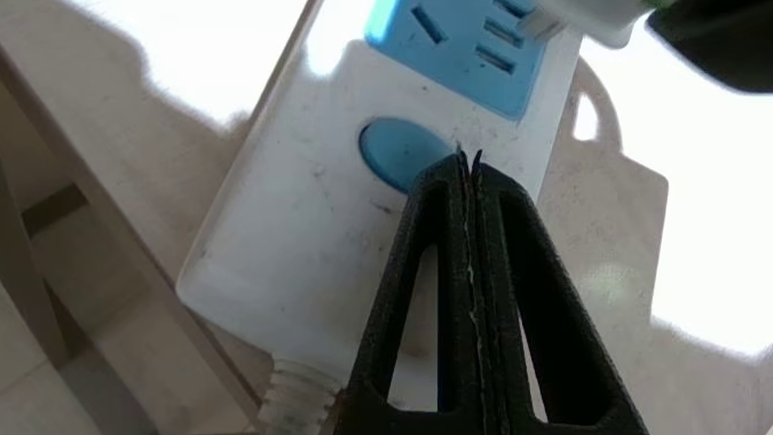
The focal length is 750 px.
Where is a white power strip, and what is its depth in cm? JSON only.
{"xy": [288, 254], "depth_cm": 13.0}
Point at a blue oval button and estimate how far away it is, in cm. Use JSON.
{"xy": [400, 145], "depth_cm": 13.9}
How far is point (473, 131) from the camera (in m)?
0.145
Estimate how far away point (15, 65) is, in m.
0.146
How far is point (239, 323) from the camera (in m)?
0.131
